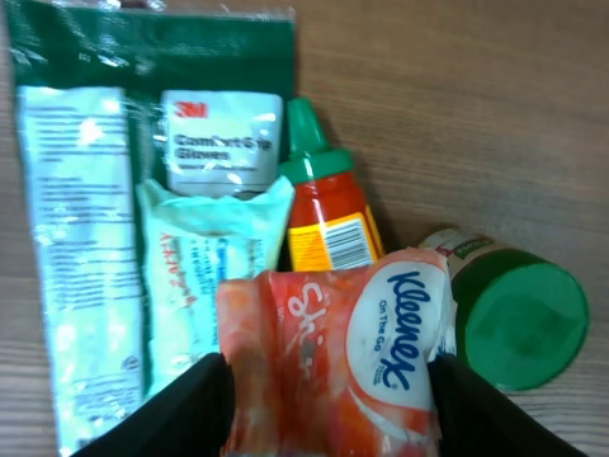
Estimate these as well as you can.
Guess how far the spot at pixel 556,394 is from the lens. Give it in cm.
29.5 cm or so.
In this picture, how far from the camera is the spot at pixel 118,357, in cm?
Approximately 24.0 cm.
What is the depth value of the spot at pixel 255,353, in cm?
It's roughly 9.9 cm from the lens.
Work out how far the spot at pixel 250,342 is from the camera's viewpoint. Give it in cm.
It's about 10.0 cm away.
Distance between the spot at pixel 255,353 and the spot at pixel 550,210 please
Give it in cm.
Roughly 24.8 cm.
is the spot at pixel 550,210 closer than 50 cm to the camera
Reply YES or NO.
YES
